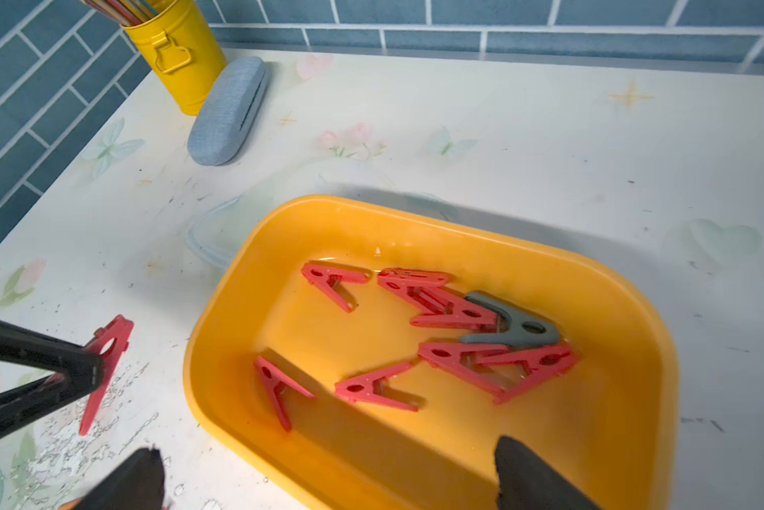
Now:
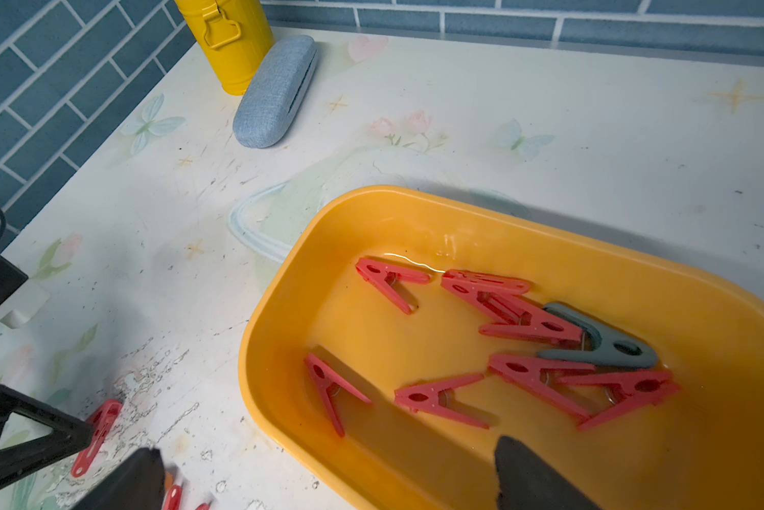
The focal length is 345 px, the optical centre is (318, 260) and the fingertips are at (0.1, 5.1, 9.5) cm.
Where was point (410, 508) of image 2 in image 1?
[348, 492]
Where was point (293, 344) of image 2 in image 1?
[241, 348]
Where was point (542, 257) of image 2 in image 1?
[460, 251]
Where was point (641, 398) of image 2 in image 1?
[545, 371]
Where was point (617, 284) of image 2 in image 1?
[523, 272]
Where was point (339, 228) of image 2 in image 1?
[281, 236]
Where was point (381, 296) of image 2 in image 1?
[324, 297]
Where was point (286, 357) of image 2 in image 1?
[235, 361]
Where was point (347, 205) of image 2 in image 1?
[286, 215]
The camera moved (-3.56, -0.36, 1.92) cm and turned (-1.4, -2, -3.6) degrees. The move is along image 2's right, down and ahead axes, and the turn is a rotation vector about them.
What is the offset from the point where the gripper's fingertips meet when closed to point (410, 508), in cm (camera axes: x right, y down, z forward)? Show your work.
Same point in image 1: (348, 492)
Lens distortion: small
Corrected for the turn = (348, 492) rotated by (1.4, 2, 3.6) degrees = (345, 482)
Shift in x = 345 - 410 = -65 px
Pixels from centre = 345 - 318 = 27 px
Depth = (focal length × move right - pixels from centre × move ahead) / shift = (345 × (-3.56) - 27 × 1.92) / (-65) = (-1228.2 - 51.84) / (-65) = -1280.04 / (-65) = 19.7 cm
Right of the camera ≈ 5.3 cm
Down from the camera ≈ 13.2 cm
From the fingertips = (right, down, depth) - fingertips = (5.3, 13.2, 19.7) - (0.1, 5.1, 9.5) = (5.2, 8.1, 10.2) cm
Between the fingers? no
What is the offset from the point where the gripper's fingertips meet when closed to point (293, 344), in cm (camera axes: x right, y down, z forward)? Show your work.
Same point in image 1: (241, 348)
Lens distortion: small
Corrected for the turn = (241, 348) rotated by (1.4, 2, 3.6) degrees = (249, 334)
Shift in x = 249 - 293 = -44 px
Pixels from centre = 249 - 318 = -69 px
Depth = (focal length × move right - pixels from centre × move ahead) / shift = (345 × (-3.56) - (-69) × 1.92) / (-44) = (-1228.2 - (-132.48)) / (-44) = -1095.72 / (-44) = 24.9 cm
Right of the camera ≈ -1.8 cm
Down from the camera ≈ 5.6 cm
From the fingertips = (right, down, depth) - fingertips = (-1.8, 5.6, 24.9) - (0.1, 5.1, 9.5) = (-1.9, 0.5, 15.4) cm
Between the fingers? no
